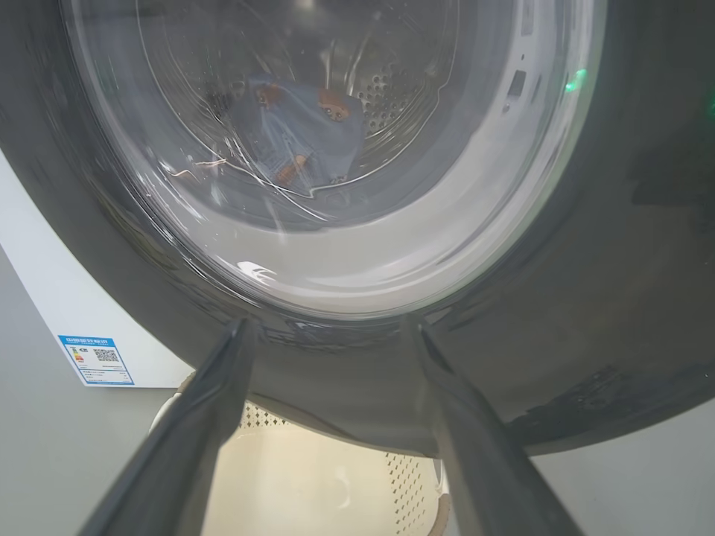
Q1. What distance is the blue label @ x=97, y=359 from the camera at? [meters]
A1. 0.446 meters.

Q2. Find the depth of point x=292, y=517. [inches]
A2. Approximately 17.3 inches.

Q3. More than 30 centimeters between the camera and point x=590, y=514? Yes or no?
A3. Yes.

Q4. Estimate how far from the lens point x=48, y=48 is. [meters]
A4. Roughly 0.234 meters from the viewpoint.

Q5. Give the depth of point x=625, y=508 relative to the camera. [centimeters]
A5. 49.0 centimeters.

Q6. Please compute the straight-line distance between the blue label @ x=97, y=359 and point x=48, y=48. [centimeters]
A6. About 36.5 centimeters.

